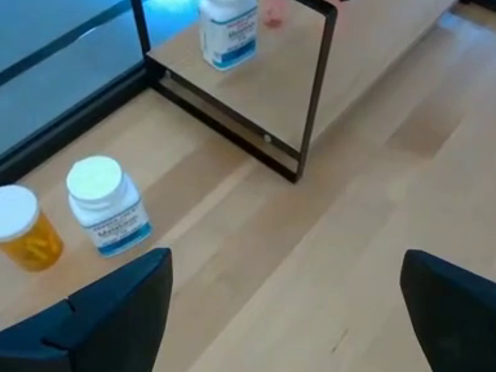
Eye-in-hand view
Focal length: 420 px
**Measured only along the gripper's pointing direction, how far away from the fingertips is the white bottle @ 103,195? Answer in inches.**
7.0in from the fingertips.

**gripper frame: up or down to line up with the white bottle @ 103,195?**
Move the gripper down.

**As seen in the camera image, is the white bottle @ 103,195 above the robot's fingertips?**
Yes.

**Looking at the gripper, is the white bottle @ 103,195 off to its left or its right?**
Left, judging by the image.

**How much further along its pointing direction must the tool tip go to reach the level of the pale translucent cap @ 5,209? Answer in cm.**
18.2cm along the approach axis.

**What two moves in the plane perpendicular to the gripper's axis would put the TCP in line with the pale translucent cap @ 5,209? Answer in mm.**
Shift 186mm left and 52mm down.

